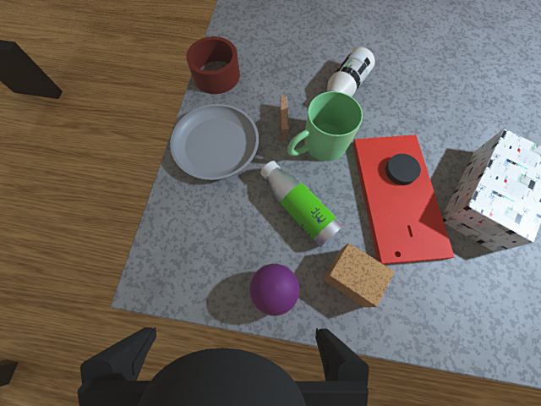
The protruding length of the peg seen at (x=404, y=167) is 1.3 cm.
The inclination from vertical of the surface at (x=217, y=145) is 90°.
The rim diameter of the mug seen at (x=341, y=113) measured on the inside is 7.8 cm.
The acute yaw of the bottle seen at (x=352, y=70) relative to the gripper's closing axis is 56°.
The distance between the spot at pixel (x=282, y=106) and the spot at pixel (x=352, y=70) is 13.7 cm.
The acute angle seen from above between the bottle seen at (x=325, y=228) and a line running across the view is 50°.
